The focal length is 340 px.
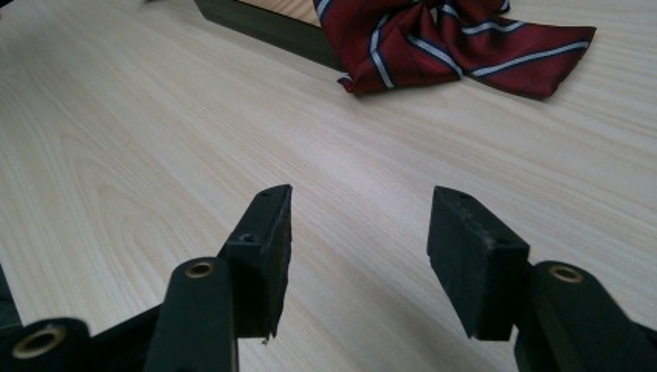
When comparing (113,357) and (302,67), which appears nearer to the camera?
(113,357)

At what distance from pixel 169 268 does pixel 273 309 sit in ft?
0.393

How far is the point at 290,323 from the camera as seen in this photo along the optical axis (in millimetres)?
146

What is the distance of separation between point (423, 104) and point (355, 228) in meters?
0.086

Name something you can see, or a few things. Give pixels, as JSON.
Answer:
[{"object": "striped red bow tie", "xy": [456, 42]}]

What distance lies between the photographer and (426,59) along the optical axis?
193 mm

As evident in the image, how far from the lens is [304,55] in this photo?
24.1 centimetres

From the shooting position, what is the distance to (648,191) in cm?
14.2

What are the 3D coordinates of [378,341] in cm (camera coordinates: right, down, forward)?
(2.0, 6.3, 13.5)

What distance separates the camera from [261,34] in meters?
0.263

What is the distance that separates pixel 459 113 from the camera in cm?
18.6

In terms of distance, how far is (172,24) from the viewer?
0.317m

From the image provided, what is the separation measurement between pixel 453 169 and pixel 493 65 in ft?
0.226

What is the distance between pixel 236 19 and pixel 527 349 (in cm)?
29.0

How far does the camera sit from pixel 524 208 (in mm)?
150

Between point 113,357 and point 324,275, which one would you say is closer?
point 113,357

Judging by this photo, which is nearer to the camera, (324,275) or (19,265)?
(324,275)

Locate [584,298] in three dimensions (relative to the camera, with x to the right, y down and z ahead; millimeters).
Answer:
(46, 20, 59)
